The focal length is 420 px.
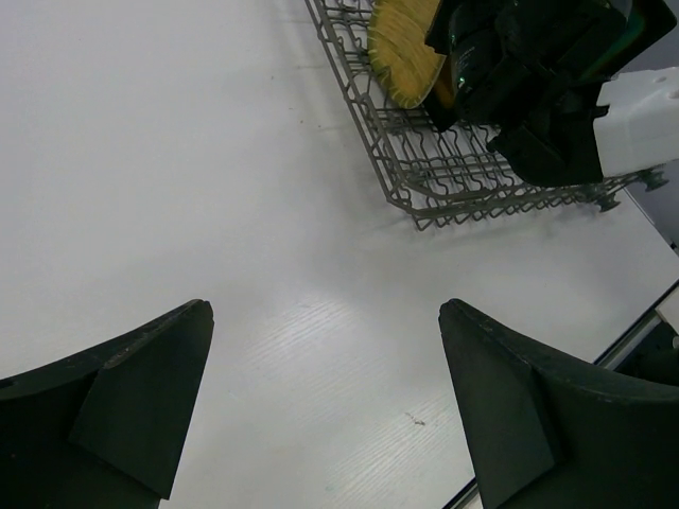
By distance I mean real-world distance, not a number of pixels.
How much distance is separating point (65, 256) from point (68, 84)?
0.196m

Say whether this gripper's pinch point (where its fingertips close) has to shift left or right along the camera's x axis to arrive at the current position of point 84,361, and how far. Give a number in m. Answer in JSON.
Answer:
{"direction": "left", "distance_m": 0.050}

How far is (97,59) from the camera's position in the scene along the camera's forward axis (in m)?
0.449

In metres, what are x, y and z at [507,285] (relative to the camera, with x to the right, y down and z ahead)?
(0.201, 0.031, 0.504)

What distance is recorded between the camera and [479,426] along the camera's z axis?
0.112 m

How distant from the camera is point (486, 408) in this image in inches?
4.17

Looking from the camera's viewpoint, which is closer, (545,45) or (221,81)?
(545,45)

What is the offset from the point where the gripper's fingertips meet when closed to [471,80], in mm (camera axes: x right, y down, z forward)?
(102, -151, 158)

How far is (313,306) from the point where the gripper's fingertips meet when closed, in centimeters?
26.8

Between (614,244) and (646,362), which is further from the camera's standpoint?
(614,244)

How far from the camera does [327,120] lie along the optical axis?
0.519 metres

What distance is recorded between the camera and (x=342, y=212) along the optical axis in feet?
1.542

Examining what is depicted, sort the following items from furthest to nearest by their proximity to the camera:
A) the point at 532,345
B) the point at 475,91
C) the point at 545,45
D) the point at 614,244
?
the point at 614,244, the point at 475,91, the point at 545,45, the point at 532,345

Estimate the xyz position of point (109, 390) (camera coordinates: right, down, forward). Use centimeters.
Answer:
(-4.8, 2.7, 8.5)

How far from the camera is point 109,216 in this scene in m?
0.386

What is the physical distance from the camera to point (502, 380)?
0.312 ft

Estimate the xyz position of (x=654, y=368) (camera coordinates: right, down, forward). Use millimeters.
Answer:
(367, 127, 484)

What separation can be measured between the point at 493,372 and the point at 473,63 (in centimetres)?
27.6

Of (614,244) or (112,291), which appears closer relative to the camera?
(112,291)

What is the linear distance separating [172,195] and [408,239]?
0.261 m

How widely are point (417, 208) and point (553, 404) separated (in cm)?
44.6

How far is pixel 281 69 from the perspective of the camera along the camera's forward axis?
1.739 ft

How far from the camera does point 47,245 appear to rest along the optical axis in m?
0.359

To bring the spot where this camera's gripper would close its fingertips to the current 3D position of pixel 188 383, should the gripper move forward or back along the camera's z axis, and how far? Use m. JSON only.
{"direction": "back", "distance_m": 0.022}

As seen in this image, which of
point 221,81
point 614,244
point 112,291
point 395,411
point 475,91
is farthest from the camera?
point 614,244

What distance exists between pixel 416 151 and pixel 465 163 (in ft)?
0.235

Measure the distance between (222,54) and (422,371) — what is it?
0.443 metres
